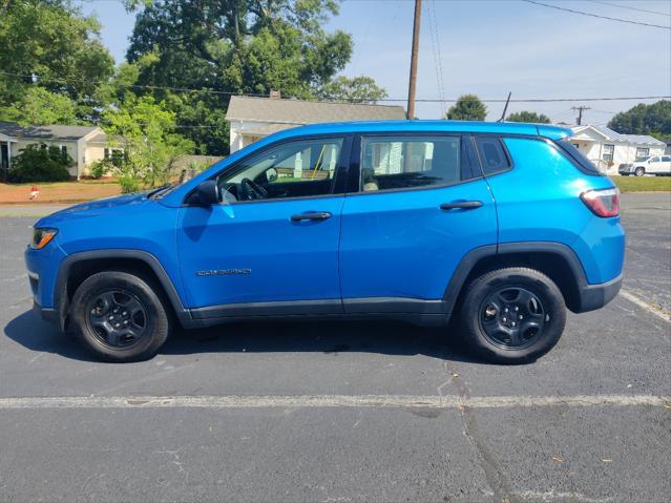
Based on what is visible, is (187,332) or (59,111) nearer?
(187,332)

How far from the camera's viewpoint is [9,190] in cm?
3000

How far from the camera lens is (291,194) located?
439 cm

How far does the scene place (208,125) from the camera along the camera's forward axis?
45.4 metres

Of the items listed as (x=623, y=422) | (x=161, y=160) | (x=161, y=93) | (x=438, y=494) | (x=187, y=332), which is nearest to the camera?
(x=438, y=494)

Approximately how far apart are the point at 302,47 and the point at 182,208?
48.2 meters

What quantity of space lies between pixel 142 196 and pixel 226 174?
2.94 ft

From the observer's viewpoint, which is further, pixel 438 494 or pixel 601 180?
pixel 601 180

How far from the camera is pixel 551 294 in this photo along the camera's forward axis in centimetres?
413

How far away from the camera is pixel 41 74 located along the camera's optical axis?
33.8 metres

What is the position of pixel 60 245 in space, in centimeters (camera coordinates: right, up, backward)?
(-217, 5, -422)

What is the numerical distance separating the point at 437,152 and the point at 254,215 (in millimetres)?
1503

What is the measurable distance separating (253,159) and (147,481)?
8.02 ft

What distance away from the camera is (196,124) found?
151 feet

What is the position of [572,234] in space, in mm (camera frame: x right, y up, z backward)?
(1786, 126, -4021)

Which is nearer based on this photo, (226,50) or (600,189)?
(600,189)

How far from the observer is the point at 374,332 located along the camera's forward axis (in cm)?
506

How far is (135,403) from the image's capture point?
3.75 m

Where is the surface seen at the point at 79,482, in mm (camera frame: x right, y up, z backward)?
(-1375, -1240, -2866)

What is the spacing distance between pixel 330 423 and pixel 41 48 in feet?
109

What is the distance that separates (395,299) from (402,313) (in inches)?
5.3

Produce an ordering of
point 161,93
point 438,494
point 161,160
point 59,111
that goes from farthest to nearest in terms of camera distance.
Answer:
point 161,93, point 59,111, point 161,160, point 438,494

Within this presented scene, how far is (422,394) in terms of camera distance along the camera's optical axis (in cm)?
380
